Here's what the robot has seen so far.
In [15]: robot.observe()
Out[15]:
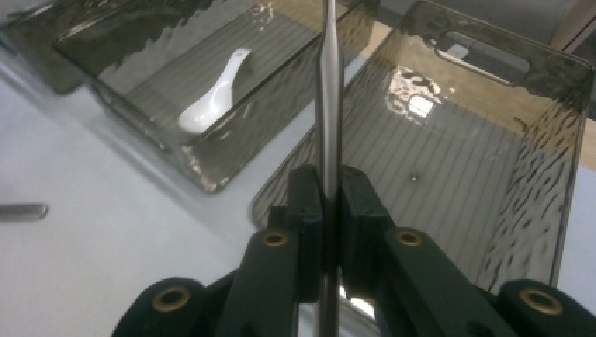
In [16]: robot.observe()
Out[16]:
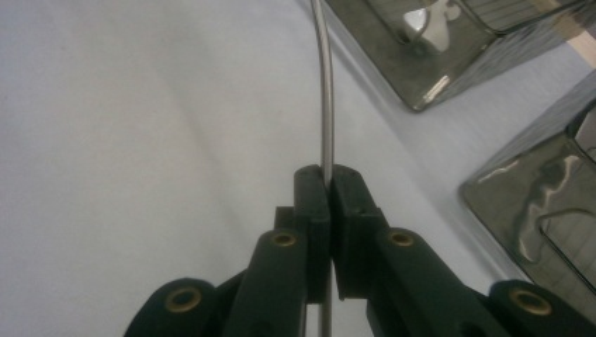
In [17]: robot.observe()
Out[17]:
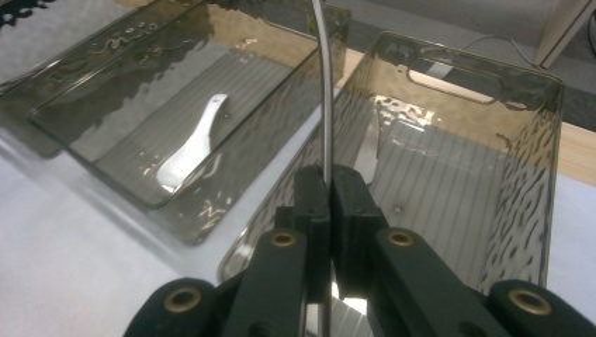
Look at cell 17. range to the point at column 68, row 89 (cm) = 29
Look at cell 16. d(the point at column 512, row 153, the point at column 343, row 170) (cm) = 14
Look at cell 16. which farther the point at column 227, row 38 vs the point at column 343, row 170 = point at column 227, row 38
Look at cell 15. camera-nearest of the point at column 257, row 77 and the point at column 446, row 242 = point at column 446, row 242
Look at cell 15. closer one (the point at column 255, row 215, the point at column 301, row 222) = point at column 301, row 222
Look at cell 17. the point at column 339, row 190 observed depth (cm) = 9
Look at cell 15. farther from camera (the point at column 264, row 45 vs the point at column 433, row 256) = point at column 264, row 45
